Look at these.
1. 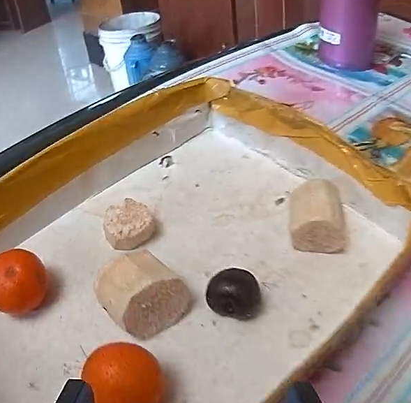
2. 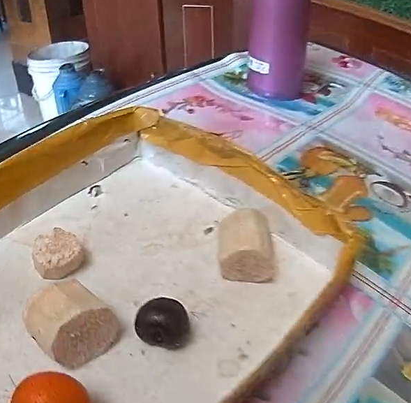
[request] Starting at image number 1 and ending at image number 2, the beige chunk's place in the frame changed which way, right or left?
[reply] Left
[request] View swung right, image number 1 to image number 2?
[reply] Yes
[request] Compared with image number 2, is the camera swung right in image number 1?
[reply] No
